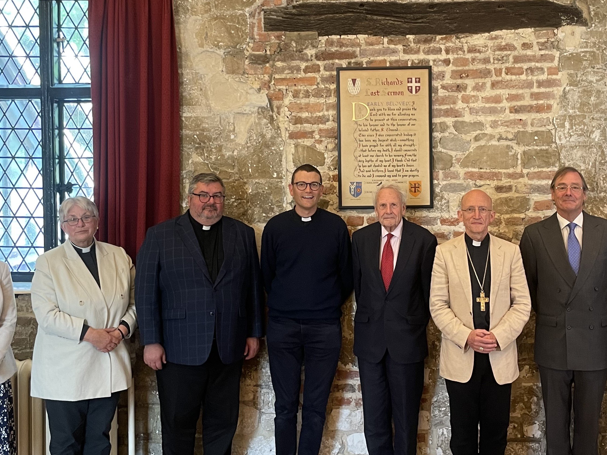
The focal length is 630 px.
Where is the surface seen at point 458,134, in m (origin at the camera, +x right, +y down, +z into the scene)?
(1.01, -0.61, 4.03)

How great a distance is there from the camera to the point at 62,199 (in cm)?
471

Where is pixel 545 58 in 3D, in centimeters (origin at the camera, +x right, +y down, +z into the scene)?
(156, -109, 395)

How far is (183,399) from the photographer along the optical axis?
3.75 meters

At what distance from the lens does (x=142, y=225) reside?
415 cm

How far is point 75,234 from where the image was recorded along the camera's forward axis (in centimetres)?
367

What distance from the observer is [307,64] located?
164 inches

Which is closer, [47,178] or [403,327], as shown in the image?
[403,327]

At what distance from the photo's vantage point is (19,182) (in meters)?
4.81

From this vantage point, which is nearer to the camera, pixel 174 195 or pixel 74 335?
pixel 74 335

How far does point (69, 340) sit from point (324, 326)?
1.43 metres

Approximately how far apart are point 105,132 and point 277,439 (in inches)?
89.0

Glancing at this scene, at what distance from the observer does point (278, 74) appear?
13.8 ft

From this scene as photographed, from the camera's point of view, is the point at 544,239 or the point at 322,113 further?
the point at 322,113

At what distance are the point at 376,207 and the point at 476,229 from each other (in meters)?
0.60

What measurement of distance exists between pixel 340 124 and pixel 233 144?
28.6 inches

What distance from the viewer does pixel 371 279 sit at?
3.63 metres

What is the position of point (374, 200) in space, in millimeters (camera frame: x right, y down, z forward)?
(465, -174, 4049)

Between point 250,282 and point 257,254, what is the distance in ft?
0.59

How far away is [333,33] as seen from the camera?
415 cm

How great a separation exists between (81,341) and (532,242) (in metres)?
2.62
